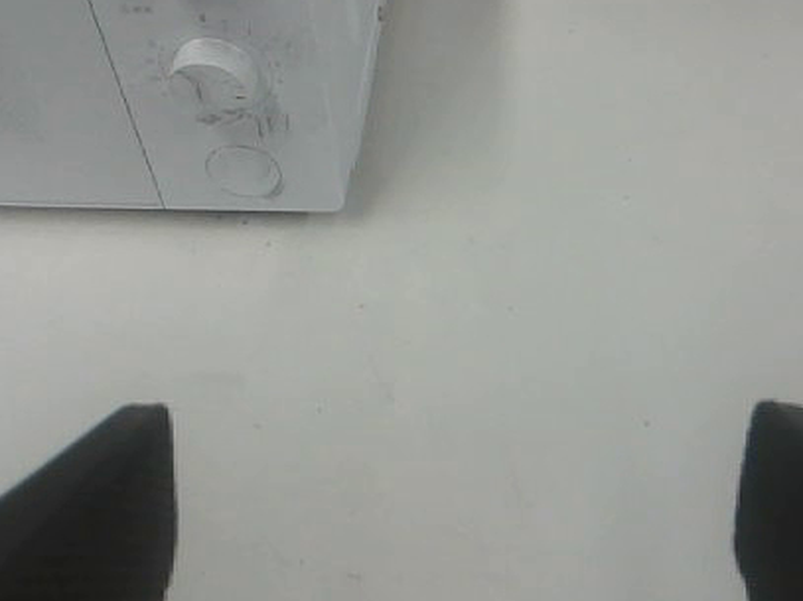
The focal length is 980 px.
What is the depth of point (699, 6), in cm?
63.6
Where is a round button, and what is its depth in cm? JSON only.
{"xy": [245, 172], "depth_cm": 47.9}
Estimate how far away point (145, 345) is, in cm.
47.1
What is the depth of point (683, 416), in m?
0.44
